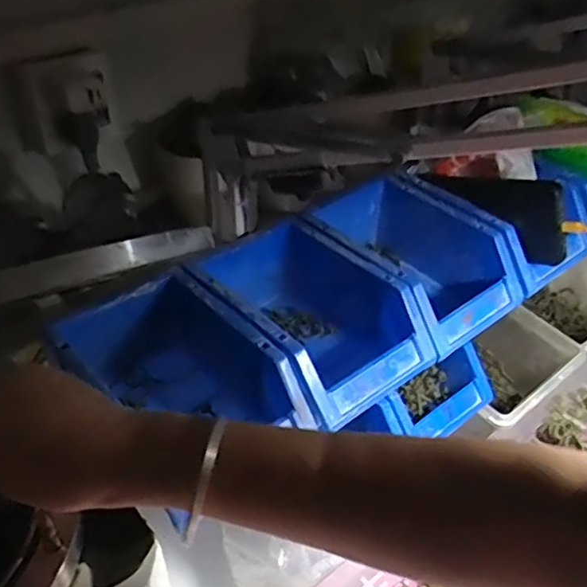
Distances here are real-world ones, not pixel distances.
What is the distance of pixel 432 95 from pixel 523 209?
22.6 centimetres

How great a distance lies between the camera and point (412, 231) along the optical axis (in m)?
0.630

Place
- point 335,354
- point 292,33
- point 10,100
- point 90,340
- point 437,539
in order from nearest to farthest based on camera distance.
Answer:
point 437,539 < point 90,340 < point 335,354 < point 10,100 < point 292,33

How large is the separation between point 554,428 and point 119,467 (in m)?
0.482

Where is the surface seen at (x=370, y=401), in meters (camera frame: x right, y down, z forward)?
(0.058, 0.082, 0.466)

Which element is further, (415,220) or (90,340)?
(415,220)

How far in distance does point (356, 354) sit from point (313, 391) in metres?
0.099

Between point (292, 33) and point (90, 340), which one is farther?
point (292, 33)

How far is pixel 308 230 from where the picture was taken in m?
0.559

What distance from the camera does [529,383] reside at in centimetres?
79.7

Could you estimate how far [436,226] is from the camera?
0.608 metres

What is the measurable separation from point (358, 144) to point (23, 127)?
384 mm

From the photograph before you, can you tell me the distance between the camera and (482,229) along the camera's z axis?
577mm

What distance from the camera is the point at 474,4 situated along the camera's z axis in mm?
1166

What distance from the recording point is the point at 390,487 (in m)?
0.275

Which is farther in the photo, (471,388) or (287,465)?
(471,388)

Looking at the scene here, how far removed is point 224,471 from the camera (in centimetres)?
27.9

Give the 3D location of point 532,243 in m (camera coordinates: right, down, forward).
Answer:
(0.217, -0.044, 0.581)

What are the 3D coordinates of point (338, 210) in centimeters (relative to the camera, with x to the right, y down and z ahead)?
(4.7, -8.6, 66.9)

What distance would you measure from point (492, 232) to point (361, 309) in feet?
0.457

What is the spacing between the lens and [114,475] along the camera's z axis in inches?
11.39

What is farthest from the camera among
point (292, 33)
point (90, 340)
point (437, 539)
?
point (292, 33)

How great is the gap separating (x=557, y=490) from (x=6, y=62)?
0.598m
